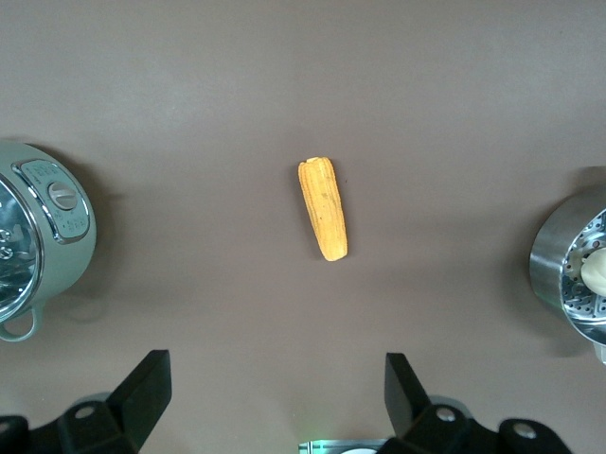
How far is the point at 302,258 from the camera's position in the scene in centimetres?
59.0

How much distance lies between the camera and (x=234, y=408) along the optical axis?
0.659m

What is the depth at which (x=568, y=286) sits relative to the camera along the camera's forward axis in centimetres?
58.7

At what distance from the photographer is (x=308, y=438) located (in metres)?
0.672

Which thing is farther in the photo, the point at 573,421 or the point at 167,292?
the point at 573,421

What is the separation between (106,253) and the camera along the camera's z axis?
596 mm

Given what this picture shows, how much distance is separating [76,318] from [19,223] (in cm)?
23.4

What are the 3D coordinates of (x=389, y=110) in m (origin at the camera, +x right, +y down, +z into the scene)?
(0.123, -0.173, 0.534)

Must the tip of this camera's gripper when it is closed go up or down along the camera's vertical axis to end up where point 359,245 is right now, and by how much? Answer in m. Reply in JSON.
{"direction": "up", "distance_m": 0.033}

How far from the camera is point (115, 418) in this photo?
113 mm

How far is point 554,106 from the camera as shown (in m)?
0.527

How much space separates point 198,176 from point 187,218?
0.069 meters

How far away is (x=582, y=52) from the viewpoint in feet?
1.673

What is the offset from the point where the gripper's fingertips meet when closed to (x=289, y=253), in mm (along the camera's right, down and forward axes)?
(-15, -20, 425)

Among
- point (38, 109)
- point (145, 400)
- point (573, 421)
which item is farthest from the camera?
point (573, 421)

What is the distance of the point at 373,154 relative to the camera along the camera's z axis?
55.0cm

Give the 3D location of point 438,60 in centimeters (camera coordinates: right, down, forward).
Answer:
(18.9, -23.9, 51.6)

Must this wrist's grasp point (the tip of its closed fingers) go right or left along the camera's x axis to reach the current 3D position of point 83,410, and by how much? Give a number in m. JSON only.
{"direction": "left", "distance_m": 0.055}

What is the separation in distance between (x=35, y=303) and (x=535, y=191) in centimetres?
73.8

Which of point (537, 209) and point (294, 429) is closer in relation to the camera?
point (537, 209)

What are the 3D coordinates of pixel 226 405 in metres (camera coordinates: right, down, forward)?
(-0.142, 0.320, 0.658)

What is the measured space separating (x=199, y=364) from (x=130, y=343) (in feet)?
0.410

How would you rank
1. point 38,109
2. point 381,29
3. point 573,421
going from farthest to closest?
1. point 573,421
2. point 38,109
3. point 381,29

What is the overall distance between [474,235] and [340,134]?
0.865ft

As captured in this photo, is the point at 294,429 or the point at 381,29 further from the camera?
the point at 294,429

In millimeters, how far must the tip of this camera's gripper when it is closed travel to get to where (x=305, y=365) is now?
505

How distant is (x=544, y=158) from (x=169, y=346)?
0.678 metres
